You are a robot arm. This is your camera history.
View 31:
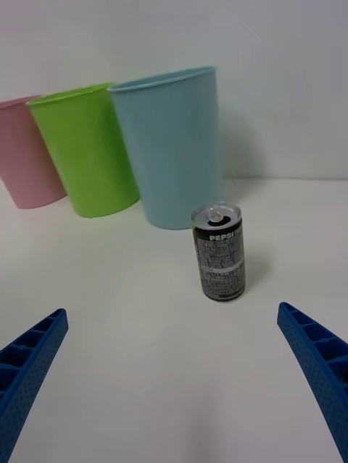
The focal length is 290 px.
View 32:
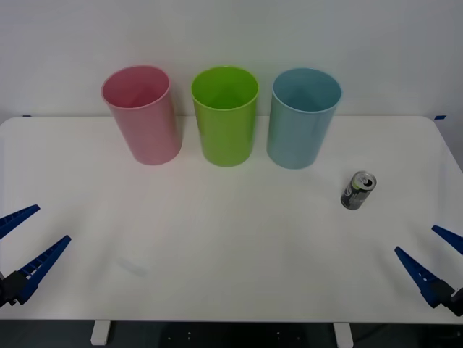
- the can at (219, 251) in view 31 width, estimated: 4.9 centimeters
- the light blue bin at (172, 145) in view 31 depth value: 39.6 centimeters
